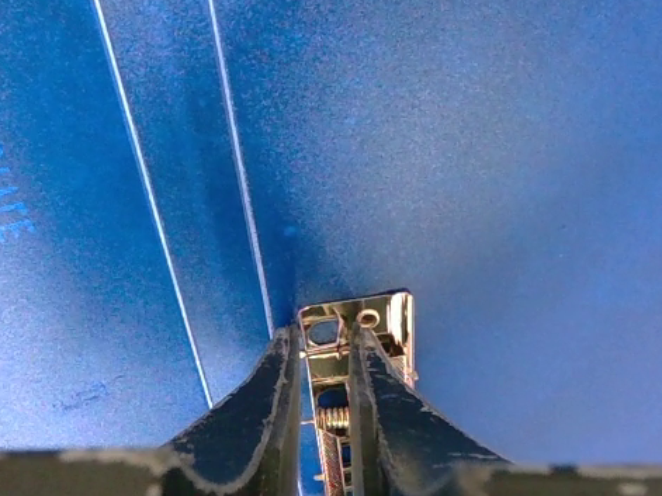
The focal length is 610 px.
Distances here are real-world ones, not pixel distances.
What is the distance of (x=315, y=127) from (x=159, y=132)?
31 mm

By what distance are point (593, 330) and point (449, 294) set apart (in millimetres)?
52

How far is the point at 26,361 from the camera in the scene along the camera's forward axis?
0.138 meters

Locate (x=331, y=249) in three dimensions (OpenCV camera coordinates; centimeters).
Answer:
(0.0, 0.0, 14.0)

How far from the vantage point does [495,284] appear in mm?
158

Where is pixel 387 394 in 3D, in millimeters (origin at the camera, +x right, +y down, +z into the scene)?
(9, 24, 99)

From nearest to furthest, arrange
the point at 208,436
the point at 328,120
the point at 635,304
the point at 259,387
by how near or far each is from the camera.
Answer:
the point at 208,436
the point at 259,387
the point at 328,120
the point at 635,304

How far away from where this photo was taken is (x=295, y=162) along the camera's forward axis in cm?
12.7

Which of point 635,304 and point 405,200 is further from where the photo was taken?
point 635,304

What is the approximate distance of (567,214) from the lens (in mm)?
150

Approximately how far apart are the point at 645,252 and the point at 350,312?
8.3cm

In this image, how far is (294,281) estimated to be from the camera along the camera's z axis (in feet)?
0.468

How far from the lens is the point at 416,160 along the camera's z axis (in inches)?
5.25

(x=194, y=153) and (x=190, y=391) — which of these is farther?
(x=190, y=391)

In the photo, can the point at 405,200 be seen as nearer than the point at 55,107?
No

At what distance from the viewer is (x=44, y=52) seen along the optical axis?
0.106 metres

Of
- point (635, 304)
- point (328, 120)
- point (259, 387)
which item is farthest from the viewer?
point (635, 304)

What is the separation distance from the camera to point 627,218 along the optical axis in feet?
0.510

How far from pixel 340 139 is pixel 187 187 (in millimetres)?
33

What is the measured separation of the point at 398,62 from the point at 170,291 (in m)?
0.069

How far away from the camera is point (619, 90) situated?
5.32 inches

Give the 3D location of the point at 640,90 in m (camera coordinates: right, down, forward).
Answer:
(0.069, -0.035, 0.136)

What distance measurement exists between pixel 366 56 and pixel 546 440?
144mm
